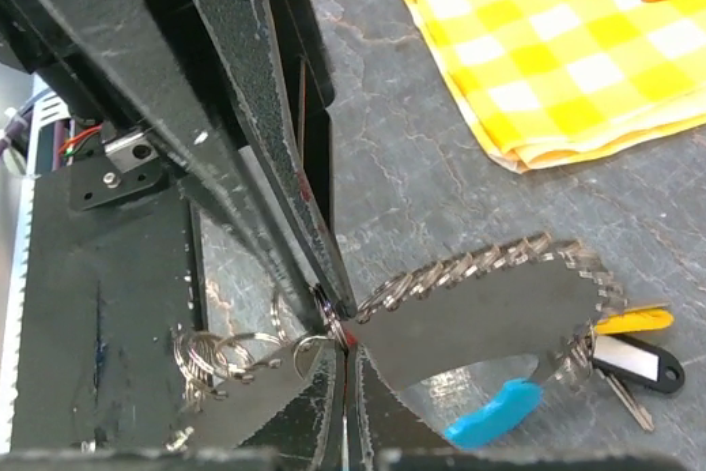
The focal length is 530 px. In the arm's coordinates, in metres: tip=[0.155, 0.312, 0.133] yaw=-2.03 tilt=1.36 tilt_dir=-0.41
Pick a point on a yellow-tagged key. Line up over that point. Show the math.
Yellow-tagged key: at (646, 319)
Where the gripper would land: (401, 443)
Gap right in the picture ~ 0.113 m
Gap up in the picture ~ 0.042 m
Picture right, in the arm's axes = (cos(yaw), sin(yaw)) = (cos(-2.03), sin(-2.03)) = (-0.443, -0.896)
Picture up, in the arm's axes = (-sin(yaw), cos(yaw)) = (0.896, -0.443)
Move = gap right * picture right + gap up * picture up = 0.113 * (-0.443, -0.896) + 0.042 * (0.896, -0.443) = (-0.012, -0.120) m
Goal = tip + move = (0.155, 0.312) + (-0.012, -0.120) = (0.143, 0.192) m
Length of the move = sqrt((-0.012)**2 + (-0.120)**2) = 0.121 m
Lined up before the move (within 0.02 m)? 0.121 >= 0.02, so no
